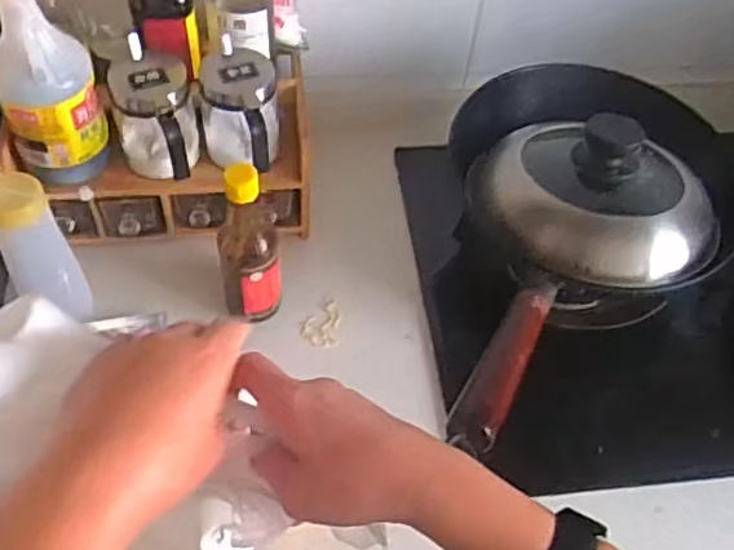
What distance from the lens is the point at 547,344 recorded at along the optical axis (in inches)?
36.73

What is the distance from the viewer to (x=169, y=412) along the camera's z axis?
1.103 ft

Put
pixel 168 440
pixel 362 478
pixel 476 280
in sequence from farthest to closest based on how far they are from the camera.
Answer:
pixel 476 280 > pixel 362 478 > pixel 168 440

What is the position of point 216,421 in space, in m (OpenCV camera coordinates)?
(-0.071, 0.069, 0.359)

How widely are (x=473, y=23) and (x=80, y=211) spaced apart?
0.49 metres

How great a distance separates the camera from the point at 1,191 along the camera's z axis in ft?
2.06

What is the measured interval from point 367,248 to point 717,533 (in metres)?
0.45

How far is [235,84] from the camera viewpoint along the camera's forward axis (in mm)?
720

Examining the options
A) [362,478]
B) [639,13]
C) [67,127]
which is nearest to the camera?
[362,478]

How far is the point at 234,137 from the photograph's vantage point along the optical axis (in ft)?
2.52

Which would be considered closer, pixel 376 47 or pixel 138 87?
pixel 138 87

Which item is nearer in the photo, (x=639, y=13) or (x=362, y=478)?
(x=362, y=478)

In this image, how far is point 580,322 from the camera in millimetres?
827

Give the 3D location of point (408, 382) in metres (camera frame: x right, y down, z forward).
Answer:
(0.042, 0.109, 0.765)

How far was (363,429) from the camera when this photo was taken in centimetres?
39.1

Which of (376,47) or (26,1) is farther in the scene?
(376,47)

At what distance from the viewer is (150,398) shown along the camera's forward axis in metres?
0.34

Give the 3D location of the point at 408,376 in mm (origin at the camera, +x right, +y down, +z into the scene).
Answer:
(42, 102, 768)

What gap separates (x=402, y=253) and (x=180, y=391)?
532 mm

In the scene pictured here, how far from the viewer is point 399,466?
14.85 inches

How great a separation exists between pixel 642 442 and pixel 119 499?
0.69 m

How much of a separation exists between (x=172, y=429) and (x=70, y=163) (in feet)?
1.55

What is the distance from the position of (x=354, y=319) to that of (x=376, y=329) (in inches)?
1.06
